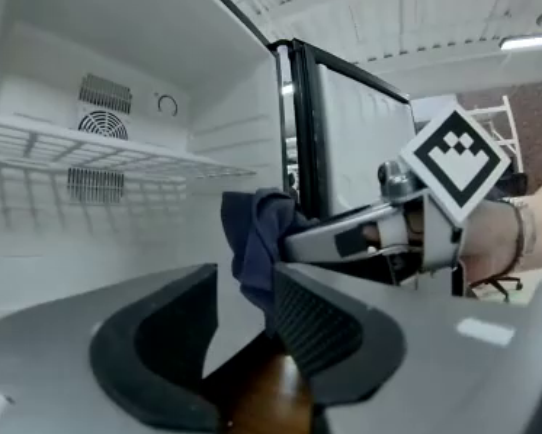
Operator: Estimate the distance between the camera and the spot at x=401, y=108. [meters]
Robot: 0.475 m.
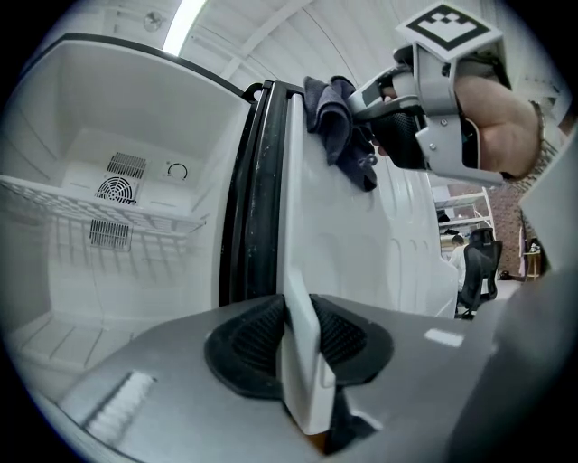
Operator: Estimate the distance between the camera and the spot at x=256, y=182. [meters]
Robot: 0.111 m.
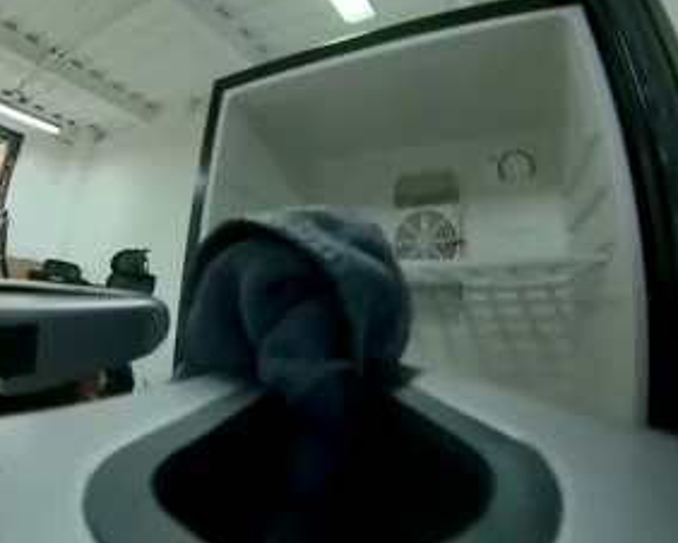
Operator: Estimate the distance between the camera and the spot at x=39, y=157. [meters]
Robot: 3.759 m.
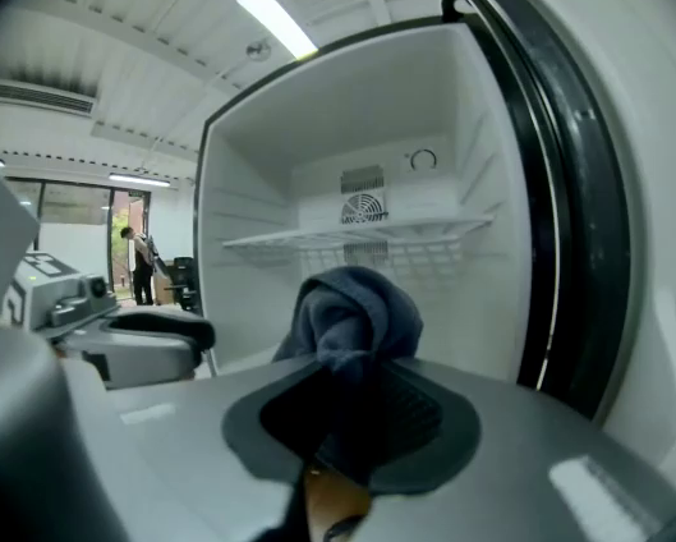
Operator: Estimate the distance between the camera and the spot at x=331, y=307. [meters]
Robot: 0.103 m.
